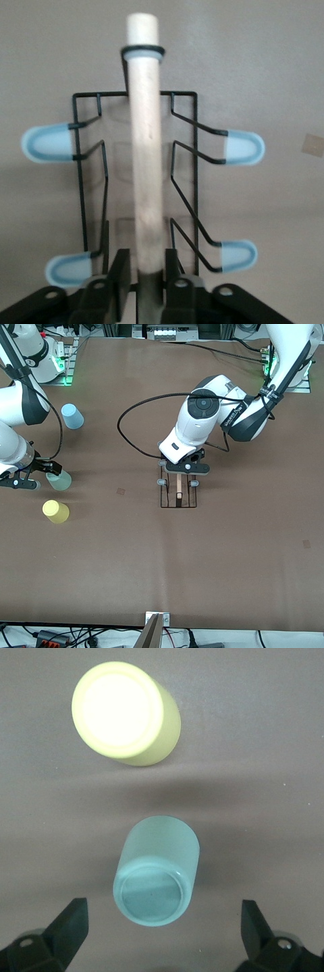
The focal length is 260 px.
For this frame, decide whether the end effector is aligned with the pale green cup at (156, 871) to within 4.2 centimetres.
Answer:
Yes.
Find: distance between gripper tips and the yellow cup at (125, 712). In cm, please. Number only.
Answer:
12.2
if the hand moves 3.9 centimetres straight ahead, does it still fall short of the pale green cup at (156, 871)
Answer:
No.
